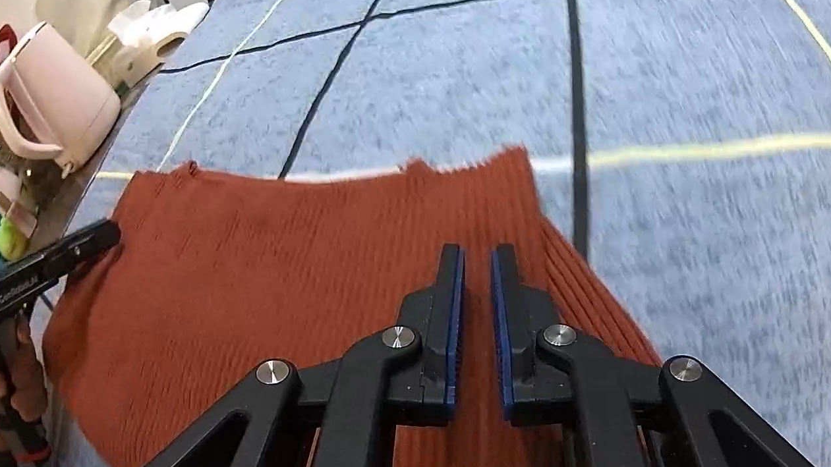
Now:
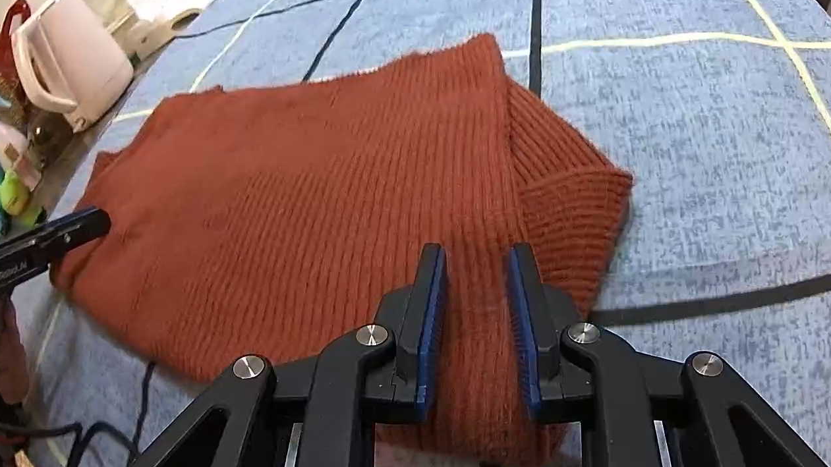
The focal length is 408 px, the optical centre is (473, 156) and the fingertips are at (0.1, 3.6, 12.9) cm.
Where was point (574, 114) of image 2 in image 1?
[633, 288]
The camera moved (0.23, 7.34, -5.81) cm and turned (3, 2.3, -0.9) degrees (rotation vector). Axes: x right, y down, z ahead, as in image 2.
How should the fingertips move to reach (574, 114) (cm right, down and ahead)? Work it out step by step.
Match in image 1: (633, 288)
Lens distortion: noticeable, but triangulation still works here
With the camera's turn undone = (633, 288) rotated by (-3, -2.3, 0.9) degrees = (615, 312)
Parallax in y = 312 - 114 = 198 px
Pixels from centre = 312 - 156 = 156 px
Depth = (focal length * move down - pixels from centre * move ahead) / parallax = (408 * 7.34 - 156 * (-5.81)) / 198 = (2994.72 - (-906.36)) / 198 = 3901.08 / 198 = 19.7 cm
Right of the camera = (x - centre x) * depth / focal length = (574 - 473) * 19.7 / 408 = 4.9 cm
Down from the camera = (y - centre y) * depth / focal length = (114 - 156) * 19.7 / 408 = -2.0 cm
Offset = (right, down, depth) - fingertips = (4.9, -2.0, 19.7) - (0.1, 3.6, 12.9) = (4.8, -5.6, 6.8) cm
Would the fingertips close on that exact spot? no
